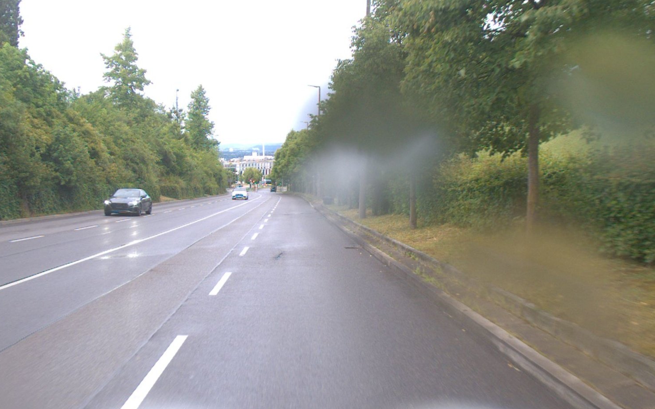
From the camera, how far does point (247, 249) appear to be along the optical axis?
1839 cm

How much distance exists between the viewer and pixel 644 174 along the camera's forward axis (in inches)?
336

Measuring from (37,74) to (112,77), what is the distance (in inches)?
1106

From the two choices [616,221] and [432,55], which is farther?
[432,55]

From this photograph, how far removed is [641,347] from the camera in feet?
18.3

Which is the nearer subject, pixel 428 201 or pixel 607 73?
pixel 607 73

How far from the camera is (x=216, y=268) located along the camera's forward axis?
14124mm

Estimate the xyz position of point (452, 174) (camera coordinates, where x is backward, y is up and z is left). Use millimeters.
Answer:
(-17865, 712, -3114)

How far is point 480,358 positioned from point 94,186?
123 feet

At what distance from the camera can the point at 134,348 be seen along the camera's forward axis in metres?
6.99

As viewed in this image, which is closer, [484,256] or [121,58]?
[484,256]

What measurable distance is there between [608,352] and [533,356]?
0.63m

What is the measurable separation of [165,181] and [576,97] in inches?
2629

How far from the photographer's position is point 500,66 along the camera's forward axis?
1103cm

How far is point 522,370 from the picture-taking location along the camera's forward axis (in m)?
6.36

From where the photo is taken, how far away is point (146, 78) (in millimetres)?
66690

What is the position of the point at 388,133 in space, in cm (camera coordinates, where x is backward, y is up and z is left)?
(-1977, 187, -169)

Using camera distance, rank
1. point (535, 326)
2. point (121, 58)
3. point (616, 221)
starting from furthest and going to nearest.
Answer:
point (121, 58), point (616, 221), point (535, 326)

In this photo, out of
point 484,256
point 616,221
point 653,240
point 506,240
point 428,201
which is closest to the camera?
point 653,240

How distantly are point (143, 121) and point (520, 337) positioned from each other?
64.0 m

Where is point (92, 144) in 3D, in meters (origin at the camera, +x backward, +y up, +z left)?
(-42.94, 3.49, 14.35)

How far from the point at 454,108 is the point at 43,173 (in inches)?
1018

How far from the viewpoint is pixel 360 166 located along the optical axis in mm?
30466
